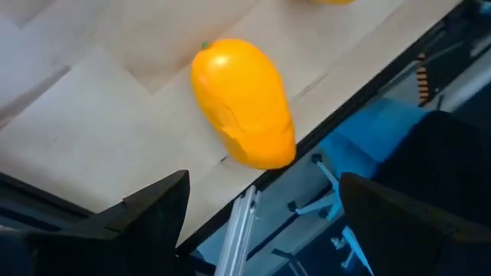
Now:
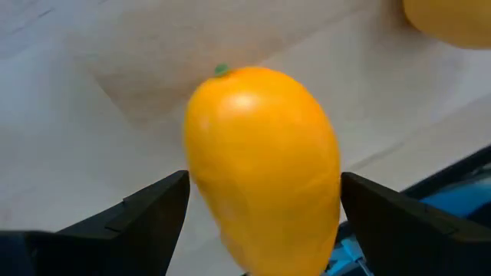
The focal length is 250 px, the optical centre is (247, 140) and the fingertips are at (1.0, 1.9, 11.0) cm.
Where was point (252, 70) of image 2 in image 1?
[224, 41]
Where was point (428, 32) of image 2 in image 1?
[317, 1]
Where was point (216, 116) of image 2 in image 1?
[208, 70]
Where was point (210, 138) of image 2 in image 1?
[207, 83]
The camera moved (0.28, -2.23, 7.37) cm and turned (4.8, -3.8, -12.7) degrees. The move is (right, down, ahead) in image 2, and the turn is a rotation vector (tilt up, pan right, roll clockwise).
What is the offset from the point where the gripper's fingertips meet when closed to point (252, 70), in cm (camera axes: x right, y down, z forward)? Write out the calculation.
Match in image 1: (224, 41)
Lens distortion: small
Corrected for the turn = (224, 41) rotated by (-4.8, 3.8, 12.7) degrees = (260, 64)
Shift in x = 260 − 252 = 8 px, too small to triangulate
Estimated depth ≈ 9.9 cm
Right of the camera = (x − centre x) × depth / focal length = (252 − 247) × 9.9 / 250 = 0.2 cm
Down from the camera = (y − centre y) × depth / focal length = (70 − 140) × 9.9 / 250 = -2.8 cm
From the fingertips = (right, down, depth) − fingertips = (0.2, -2.8, 9.9) − (1.0, 1.9, 11.0) = (-0.8, -4.7, -1.1) cm
Between the fingers? no
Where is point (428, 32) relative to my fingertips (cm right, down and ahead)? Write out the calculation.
Match in image 1: (317, 1)
Lens distortion: small
Corrected for the turn = (317, 1) rotated by (-4.8, 3.8, 12.7) degrees = (358, 44)
Shift in x = 358 − 428 = -70 px
Pixels from centre = 358 − 247 = 111 px
Depth = (focal length × move right − pixels from centre × move ahead) / shift = (250 × 0.28 − 111 × 7.37) / (-70) = (70 − 818.07) / (-70) = -748.07 / (-70) = 10.7 cm
Right of the camera ≈ 7.9 cm
Down from the camera ≈ -4.7 cm
From the fingertips = (right, down, depth) − fingertips = (7.9, -4.7, 10.7) − (1.0, 1.9, 11.0) = (6.9, -6.6, -0.3) cm
Between the fingers? no
